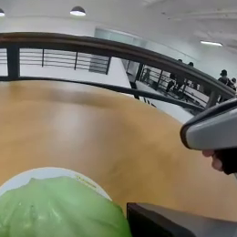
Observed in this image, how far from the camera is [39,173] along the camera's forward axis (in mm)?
152

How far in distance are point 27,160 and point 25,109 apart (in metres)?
0.196

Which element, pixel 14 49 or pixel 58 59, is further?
pixel 58 59

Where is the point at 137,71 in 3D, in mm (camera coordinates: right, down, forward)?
(938, -2172, 6829)

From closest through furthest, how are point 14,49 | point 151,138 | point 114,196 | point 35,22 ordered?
point 114,196
point 151,138
point 14,49
point 35,22

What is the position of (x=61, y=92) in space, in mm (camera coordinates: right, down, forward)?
(-210, -106, 501)

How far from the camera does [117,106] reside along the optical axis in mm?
516

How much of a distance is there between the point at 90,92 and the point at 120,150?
38.0 cm

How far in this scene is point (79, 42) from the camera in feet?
2.025

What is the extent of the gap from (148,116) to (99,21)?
6190 millimetres

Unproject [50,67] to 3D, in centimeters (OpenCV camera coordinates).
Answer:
(-267.0, -225.9, 525.6)

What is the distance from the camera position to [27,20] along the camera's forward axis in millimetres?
4064

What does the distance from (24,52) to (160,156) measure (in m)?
5.717

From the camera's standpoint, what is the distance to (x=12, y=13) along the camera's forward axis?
3.643 meters

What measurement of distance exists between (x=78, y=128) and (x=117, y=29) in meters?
6.574

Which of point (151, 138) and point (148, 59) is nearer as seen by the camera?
point (151, 138)

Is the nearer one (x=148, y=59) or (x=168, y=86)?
(x=148, y=59)

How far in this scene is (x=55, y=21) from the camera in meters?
4.547

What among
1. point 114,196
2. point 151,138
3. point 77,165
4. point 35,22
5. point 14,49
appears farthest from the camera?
point 35,22

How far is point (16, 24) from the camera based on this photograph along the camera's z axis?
3.925 m

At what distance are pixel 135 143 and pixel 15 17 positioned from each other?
645.2 centimetres

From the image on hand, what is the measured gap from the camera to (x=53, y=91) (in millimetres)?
492

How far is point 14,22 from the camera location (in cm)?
383.7
